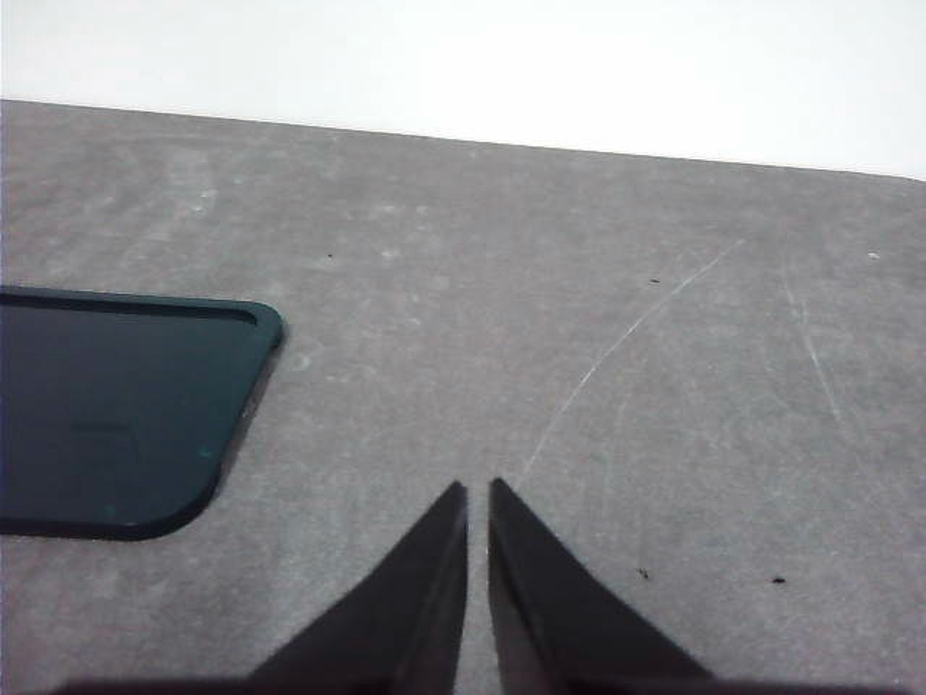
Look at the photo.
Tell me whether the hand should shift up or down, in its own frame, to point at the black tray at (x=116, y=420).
down

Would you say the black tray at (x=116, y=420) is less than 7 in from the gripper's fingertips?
no

